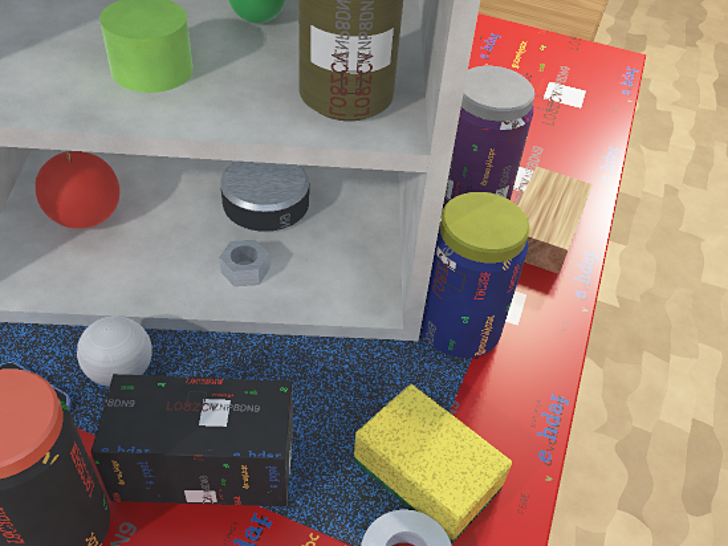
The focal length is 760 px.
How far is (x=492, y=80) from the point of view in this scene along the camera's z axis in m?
0.73

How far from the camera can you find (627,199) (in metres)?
1.91

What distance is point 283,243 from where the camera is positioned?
28.87 inches

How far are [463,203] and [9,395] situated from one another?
1.146 ft

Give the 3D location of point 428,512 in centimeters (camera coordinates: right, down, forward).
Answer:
(4.8, 17.4, 54.6)

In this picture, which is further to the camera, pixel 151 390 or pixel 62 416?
pixel 151 390

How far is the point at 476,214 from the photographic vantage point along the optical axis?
0.60m

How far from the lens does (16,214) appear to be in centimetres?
73.8

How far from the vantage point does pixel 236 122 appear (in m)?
0.54

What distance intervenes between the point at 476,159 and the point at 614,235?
1.18m

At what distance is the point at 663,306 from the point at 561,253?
3.434 ft

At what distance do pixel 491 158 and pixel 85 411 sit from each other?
427mm

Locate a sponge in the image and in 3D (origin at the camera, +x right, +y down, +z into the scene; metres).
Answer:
(431, 460), at (0.050, 0.138, 0.552)

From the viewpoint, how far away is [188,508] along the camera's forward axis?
0.56 m

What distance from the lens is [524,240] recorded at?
583mm

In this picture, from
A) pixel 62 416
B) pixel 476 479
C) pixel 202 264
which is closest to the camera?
pixel 62 416

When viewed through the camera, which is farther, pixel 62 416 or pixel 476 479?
pixel 476 479

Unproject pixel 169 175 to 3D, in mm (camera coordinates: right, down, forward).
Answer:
(-198, -99, 791)

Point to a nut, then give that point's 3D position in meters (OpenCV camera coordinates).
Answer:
(240, 255), at (-0.113, -0.016, 0.707)
